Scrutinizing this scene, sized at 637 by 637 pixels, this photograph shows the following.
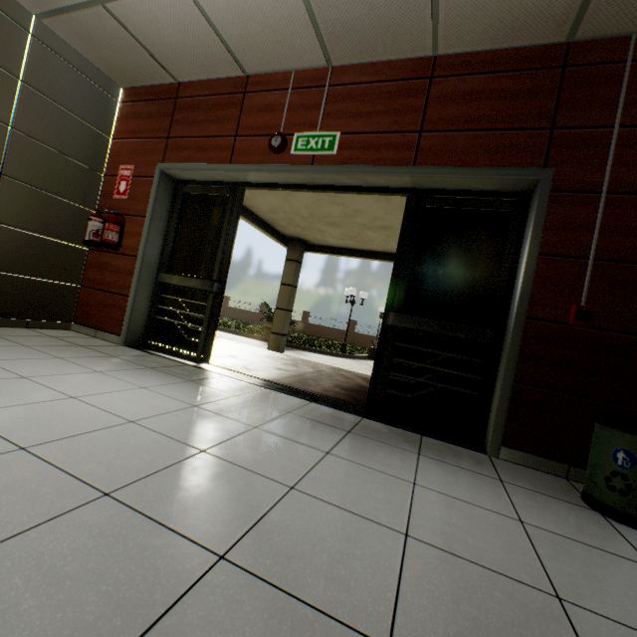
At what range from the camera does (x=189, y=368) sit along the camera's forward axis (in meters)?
3.36

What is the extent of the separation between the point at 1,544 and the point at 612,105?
4.05 metres

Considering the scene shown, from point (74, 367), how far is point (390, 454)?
253 centimetres

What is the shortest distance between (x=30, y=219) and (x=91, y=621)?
14.4 feet

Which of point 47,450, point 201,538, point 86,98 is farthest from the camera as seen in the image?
point 86,98

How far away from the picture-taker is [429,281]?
9.77 feet

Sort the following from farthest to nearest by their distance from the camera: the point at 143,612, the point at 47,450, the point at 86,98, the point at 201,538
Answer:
the point at 86,98, the point at 47,450, the point at 201,538, the point at 143,612

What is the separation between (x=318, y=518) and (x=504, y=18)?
357 cm

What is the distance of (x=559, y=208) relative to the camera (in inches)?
96.2

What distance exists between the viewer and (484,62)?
272 centimetres

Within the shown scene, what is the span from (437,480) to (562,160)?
254 centimetres

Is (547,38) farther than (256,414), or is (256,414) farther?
(547,38)

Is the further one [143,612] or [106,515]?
[106,515]

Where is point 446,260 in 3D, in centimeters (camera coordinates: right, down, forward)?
(118, -54, 294)

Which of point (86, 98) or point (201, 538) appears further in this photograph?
point (86, 98)

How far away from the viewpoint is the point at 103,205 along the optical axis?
13.8ft

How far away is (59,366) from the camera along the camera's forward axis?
2.51 meters

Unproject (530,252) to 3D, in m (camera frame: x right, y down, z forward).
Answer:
(1.64, -0.51, 2.46)

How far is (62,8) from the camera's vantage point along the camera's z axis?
3168 millimetres

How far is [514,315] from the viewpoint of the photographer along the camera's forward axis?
97.9 inches

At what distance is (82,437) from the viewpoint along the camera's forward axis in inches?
58.5

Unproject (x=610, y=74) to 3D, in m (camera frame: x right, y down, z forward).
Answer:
(2.20, -1.84, 2.40)

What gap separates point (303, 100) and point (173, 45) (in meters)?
1.48
